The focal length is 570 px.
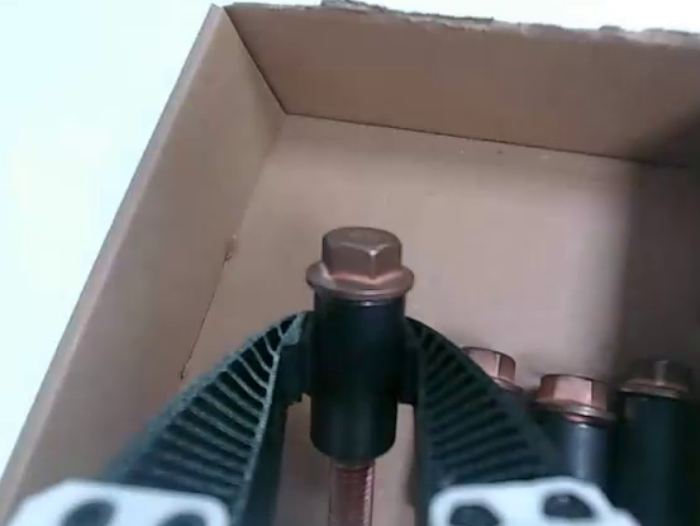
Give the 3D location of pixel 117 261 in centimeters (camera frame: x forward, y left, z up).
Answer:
(15.2, 6.1, 0.0)

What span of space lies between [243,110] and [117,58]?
0.085m

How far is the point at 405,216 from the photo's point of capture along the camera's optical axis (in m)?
0.188

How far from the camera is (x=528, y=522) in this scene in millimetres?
74

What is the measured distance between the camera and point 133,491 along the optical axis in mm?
82

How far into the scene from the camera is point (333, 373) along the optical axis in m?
0.125

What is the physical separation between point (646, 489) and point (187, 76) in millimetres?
161

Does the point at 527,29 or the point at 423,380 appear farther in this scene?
the point at 527,29

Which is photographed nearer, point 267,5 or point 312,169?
point 267,5

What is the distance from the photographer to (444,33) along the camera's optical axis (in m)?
0.153

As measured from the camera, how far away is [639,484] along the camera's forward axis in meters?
0.131

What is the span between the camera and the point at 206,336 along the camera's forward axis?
0.617ft

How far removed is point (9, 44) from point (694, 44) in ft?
0.886

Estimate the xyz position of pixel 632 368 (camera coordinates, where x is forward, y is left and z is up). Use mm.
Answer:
(145, -72, -27)

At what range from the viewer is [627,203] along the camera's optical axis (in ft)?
0.569

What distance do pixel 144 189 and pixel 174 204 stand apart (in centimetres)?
1.4

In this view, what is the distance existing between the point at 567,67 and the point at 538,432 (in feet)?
0.335

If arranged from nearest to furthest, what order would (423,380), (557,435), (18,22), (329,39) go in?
(423,380) → (557,435) → (329,39) → (18,22)

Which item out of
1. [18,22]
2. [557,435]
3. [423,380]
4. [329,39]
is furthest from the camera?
[18,22]

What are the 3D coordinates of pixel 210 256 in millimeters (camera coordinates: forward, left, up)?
(189, 46, 2)

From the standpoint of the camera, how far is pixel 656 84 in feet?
0.480

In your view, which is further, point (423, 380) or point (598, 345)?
point (598, 345)

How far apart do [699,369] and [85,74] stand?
0.248 m
